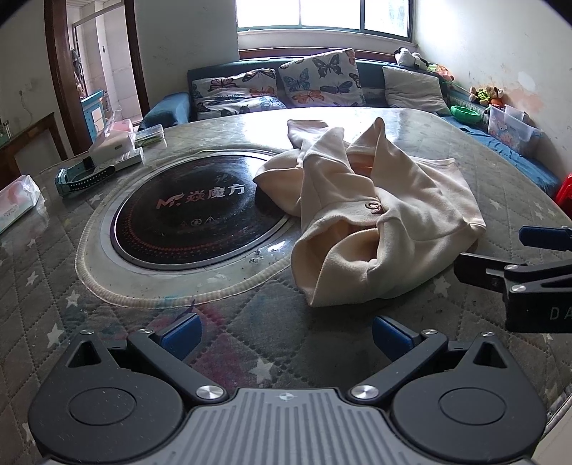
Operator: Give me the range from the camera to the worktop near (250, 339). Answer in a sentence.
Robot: From the lens, the worktop near (250, 339) is about 17.2 centimetres away.
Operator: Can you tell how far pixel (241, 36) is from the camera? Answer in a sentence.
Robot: From where the picture was taken, pixel (241, 36) is about 189.4 centimetres away.
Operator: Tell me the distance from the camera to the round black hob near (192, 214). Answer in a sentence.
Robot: From the lens, the round black hob near (192, 214) is about 28.4 centimetres away.
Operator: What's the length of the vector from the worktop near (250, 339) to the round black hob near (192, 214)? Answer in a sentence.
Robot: Between the worktop near (250, 339) and the round black hob near (192, 214), the distance is 17.2 centimetres.
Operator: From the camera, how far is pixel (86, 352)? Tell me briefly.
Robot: Measured from the camera, pixel (86, 352) is 7.2 centimetres away.
